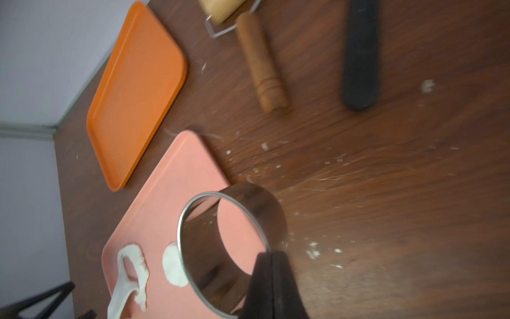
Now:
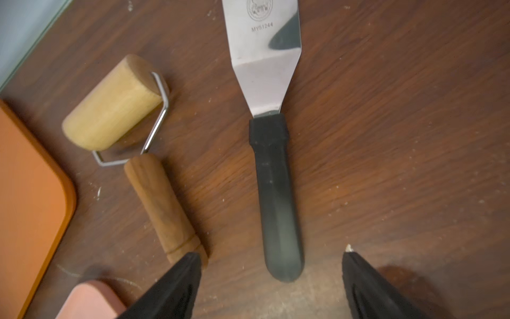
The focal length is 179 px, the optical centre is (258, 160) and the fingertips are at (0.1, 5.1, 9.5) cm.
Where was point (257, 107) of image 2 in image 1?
out of view
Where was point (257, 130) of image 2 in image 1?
out of view
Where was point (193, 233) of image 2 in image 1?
[280, 79]
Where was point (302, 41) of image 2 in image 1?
out of view
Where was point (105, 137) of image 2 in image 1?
[223, 5]
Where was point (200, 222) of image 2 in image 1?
[284, 78]
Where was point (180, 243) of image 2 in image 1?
[271, 78]
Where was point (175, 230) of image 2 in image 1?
[268, 67]
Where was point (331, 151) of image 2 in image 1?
out of view
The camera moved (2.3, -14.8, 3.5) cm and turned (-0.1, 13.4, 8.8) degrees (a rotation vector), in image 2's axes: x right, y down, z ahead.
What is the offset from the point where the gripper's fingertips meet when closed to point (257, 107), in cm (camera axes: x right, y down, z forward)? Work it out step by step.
Same point in image 1: out of view, so can't triangulate
Depth ≈ 15.4 cm
Right of the camera ≈ -0.1 cm
Down from the camera ≈ -4.2 cm
Offset = (right, down, depth) − fingertips = (-0.1, -4.2, 15.4) − (0.1, 5.1, 9.5) = (-0.2, -9.3, 5.9) cm
Between the fingers? no
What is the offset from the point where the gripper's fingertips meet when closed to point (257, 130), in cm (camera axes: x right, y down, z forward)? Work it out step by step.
Same point in image 1: out of view, so can't triangulate
Depth ≈ 14.4 cm
Right of the camera = (x − centre x) × depth / focal length = (257 − 258) × 14.4 / 179 = -0.1 cm
Down from the camera = (y − centre y) × depth / focal length = (130 − 160) × 14.4 / 179 = -2.4 cm
Offset = (right, down, depth) − fingertips = (-0.1, -2.4, 14.4) − (0.1, 5.1, 9.5) = (-0.2, -7.5, 4.9) cm
Between the fingers? no
